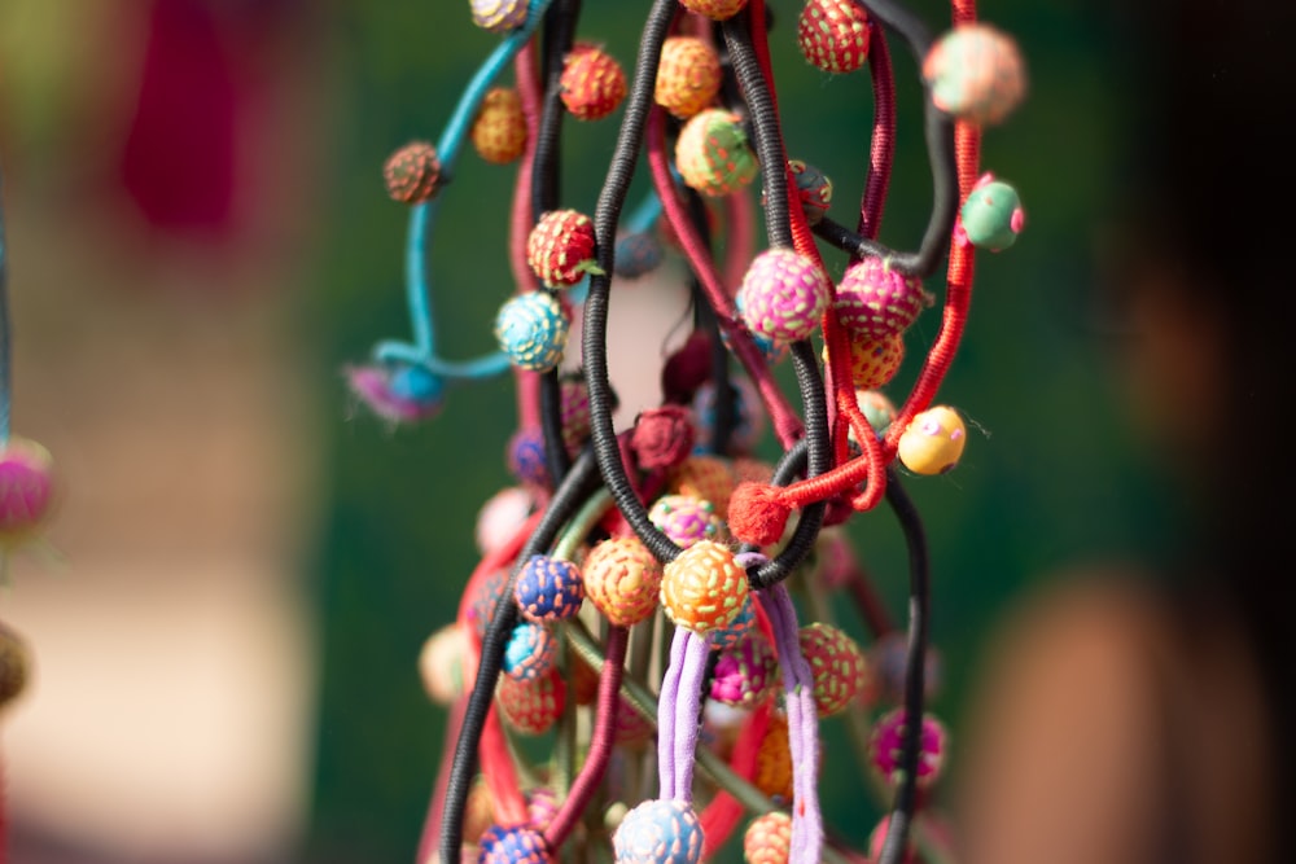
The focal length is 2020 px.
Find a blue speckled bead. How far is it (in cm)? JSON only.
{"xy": [533, 330], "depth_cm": 35.4}
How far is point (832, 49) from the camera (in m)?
0.337
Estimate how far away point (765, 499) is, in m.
0.332
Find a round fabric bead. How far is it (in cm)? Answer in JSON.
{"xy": [976, 74], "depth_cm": 30.2}
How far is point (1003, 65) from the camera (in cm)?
30.2
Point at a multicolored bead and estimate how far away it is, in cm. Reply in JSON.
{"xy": [784, 295], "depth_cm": 32.4}
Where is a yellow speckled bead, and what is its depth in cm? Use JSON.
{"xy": [704, 587], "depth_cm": 32.6}
